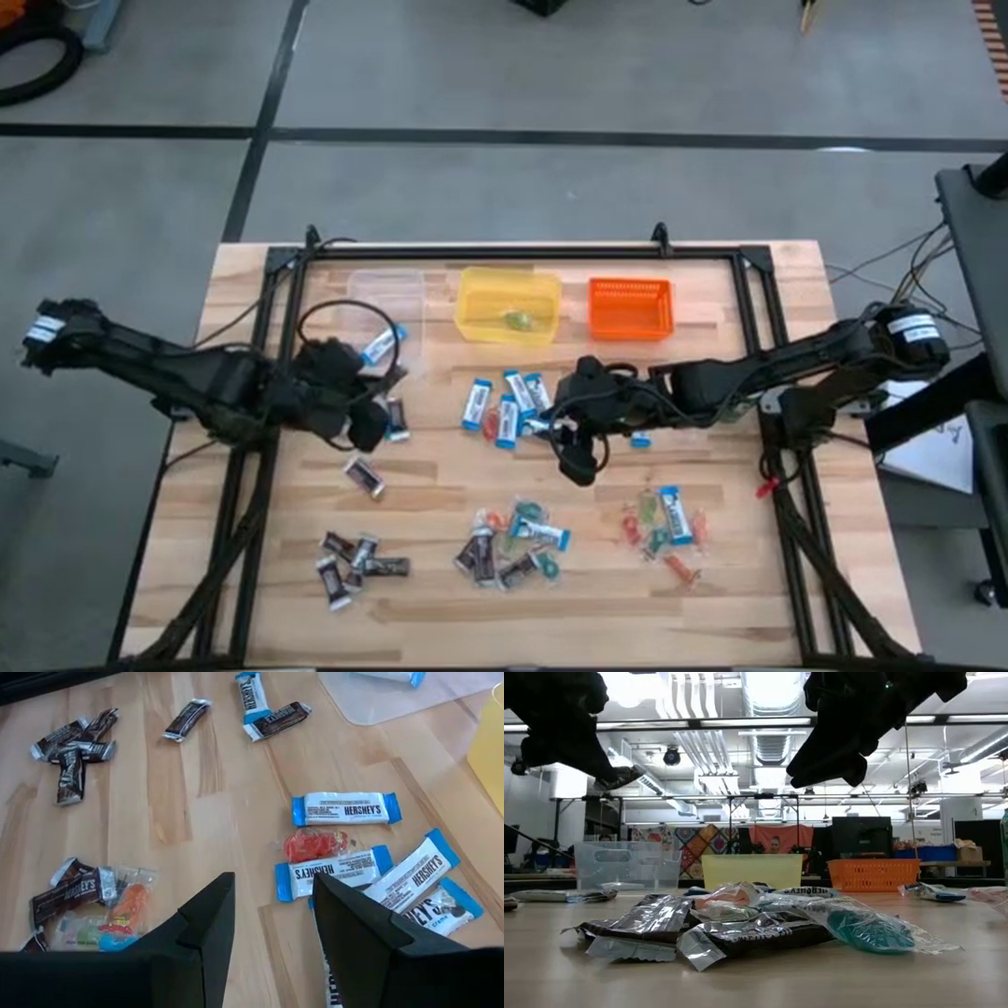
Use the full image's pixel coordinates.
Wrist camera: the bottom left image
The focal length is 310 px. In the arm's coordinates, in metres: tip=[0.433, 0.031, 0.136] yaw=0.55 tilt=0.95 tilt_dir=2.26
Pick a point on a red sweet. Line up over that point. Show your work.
Red sweet: at (316, 844)
Spot straight below the gripper: (303, 962)
Offset right in the picture ≈ 0.019 m
Offset up in the picture ≈ 0.087 m
Picture right, in the arm's axes = (cos(yaw), sin(yaw)) = (cos(0.55), sin(0.55)) = (0.853, 0.523)
Picture up, in the arm's axes = (-sin(yaw), cos(yaw)) = (-0.523, 0.853)
Move = offset right · picture right + offset up · picture up = 0.019 · (0.853, 0.523) + 0.087 · (-0.523, 0.853) = (-0.029, 0.084) m
New position = tip + move = (0.433, 0.031) + (-0.029, 0.084) = (0.404, 0.115) m
Distance to move = √((-0.029)² + 0.084²) = 0.089 m
Lined up before moving (within 0.02 m)? 0.089 ≥ 0.02, so no
